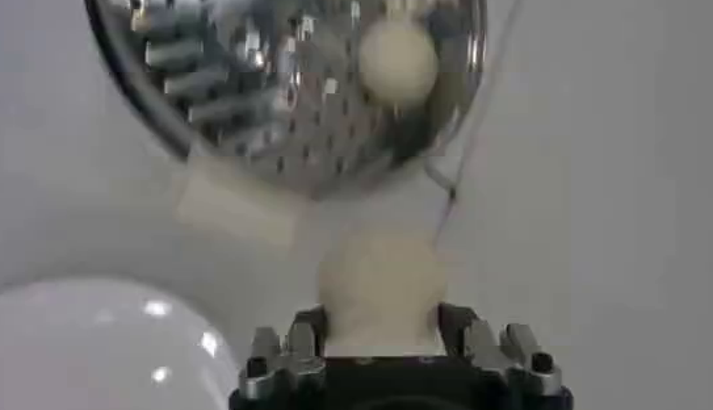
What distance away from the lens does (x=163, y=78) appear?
0.31 meters

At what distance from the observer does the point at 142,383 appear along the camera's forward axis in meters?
0.42

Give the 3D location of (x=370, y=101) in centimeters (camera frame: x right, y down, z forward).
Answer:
(1.3, -9.3, 39.1)

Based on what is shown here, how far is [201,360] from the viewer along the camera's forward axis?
0.44 m

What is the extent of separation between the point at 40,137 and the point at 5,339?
0.18 m

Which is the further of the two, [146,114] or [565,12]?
[565,12]

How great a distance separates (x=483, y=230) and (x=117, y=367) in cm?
49.8

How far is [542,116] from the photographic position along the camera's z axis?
0.71m

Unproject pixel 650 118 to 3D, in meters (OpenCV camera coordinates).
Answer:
(0.590, -0.172, 0.843)

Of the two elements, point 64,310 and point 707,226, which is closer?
point 64,310

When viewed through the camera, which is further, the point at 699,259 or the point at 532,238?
the point at 699,259

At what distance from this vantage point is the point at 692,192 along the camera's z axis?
35.63 inches

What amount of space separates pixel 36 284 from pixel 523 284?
629 millimetres

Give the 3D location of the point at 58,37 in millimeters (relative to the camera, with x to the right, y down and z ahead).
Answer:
(-277, -155, 403)

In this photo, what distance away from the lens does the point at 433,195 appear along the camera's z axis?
0.61 m

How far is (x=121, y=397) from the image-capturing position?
0.41 meters

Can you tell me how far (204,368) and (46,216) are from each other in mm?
208

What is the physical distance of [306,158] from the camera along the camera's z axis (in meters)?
0.36

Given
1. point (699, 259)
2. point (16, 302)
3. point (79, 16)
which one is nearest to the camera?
point (16, 302)

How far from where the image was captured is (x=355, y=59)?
15.04 inches

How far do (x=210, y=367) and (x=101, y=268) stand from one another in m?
0.14

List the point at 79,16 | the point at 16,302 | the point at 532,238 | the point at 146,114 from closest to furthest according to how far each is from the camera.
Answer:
1. the point at 146,114
2. the point at 16,302
3. the point at 79,16
4. the point at 532,238

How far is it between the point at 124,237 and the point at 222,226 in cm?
19.8
